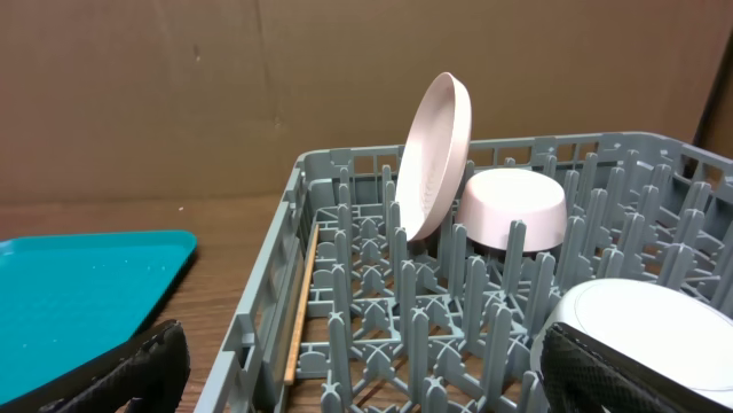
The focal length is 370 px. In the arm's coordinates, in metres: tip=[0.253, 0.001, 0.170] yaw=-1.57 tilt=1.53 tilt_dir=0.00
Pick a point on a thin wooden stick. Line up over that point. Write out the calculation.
Thin wooden stick: pixel (299, 326)
Spot straight below the gripper: below the image
Gap right in the image ~ -0.064 m
Gap up in the image ~ 0.170 m
Image right, in the arm's axes = (cos(yaw), sin(yaw)) = (cos(-1.57), sin(-1.57)) = (0.001, -1.000)
Image up, in the arm's axes = (-sin(yaw), cos(yaw)) = (1.000, 0.001)
Move = gap right * image right + gap up * image up = -0.064 * (0.001, -1.000) + 0.170 * (1.000, 0.001) = (0.170, 0.064) m
Target = tip + move = (0.253, 0.001) + (0.170, 0.064) = (0.423, 0.065) m
Distance to move = sqrt(0.170**2 + 0.064**2) = 0.182 m
Lined up before the move (within 0.02 m)? 0.182 >= 0.02, so no
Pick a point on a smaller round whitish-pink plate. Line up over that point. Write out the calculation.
Smaller round whitish-pink plate: pixel (439, 138)
Spot straight below the gripper: below the image
Gap right in the image ~ 0.081 m
Gap up in the image ~ 0.342 m
Image right, in the arm's axes = (cos(yaw), sin(yaw)) = (cos(-1.57), sin(-1.57)) = (0.001, -1.000)
Image up, in the arm's axes = (-sin(yaw), cos(yaw)) = (1.000, 0.001)
Move = gap right * image right + gap up * image up = 0.081 * (0.001, -1.000) + 0.342 * (1.000, 0.001) = (0.342, -0.081) m
Target = tip + move = (0.253, 0.001) + (0.342, -0.081) = (0.595, -0.080) m
Distance to move = sqrt(0.342**2 + (-0.081)**2) = 0.351 m
Lined up before the move (within 0.02 m)? 0.351 >= 0.02, so no
